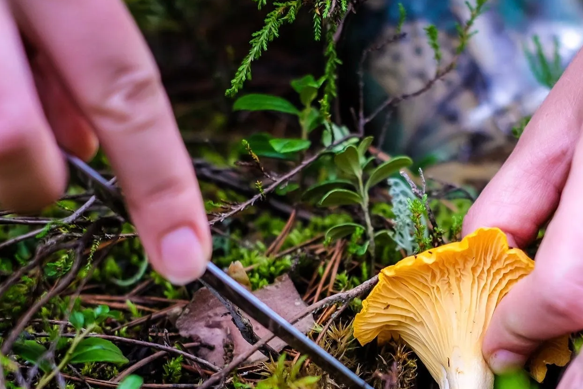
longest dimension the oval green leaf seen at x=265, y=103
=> Best guess, 0.7 inches.
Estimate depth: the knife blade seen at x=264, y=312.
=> About 7.2 inches.
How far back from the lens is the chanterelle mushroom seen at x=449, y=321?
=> It's 8.0 inches away.
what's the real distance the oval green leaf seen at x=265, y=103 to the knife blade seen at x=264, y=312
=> Best guess: 3.5 inches.
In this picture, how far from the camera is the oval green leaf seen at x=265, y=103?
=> About 9.7 inches from the camera.
